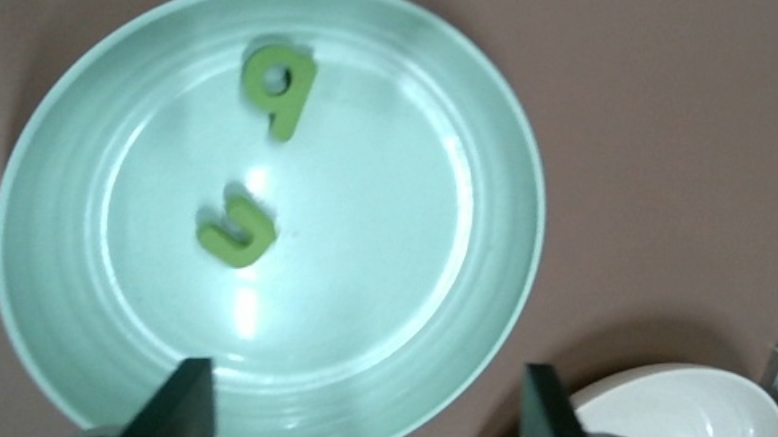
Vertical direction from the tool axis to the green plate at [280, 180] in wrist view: up
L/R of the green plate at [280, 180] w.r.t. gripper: left
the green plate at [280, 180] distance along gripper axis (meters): 0.079
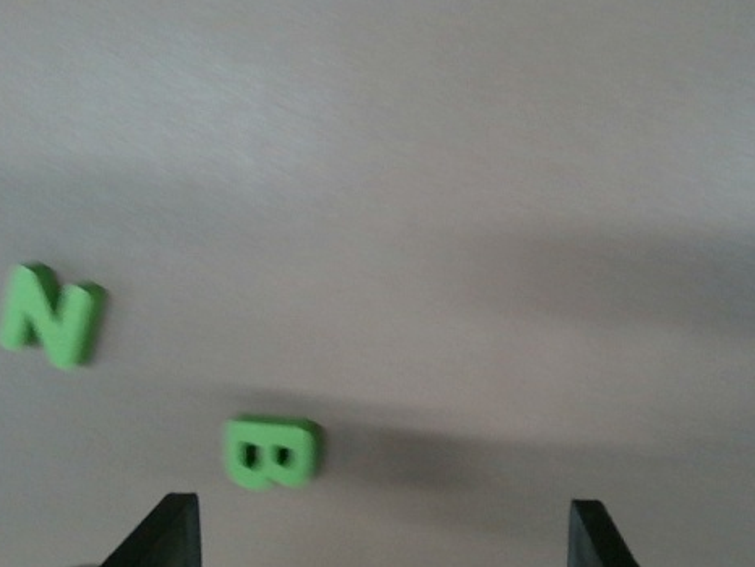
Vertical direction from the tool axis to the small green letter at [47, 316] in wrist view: up
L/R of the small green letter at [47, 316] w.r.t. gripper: left
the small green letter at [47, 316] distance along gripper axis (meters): 0.059
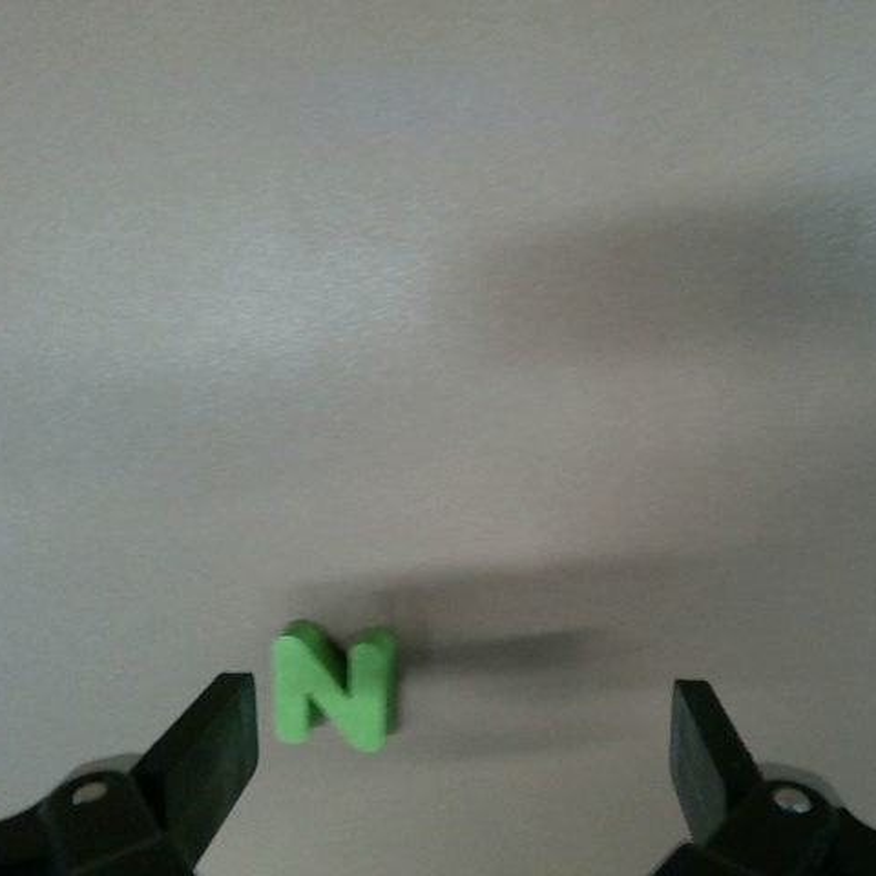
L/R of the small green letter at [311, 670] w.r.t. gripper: left
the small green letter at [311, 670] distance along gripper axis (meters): 0.018
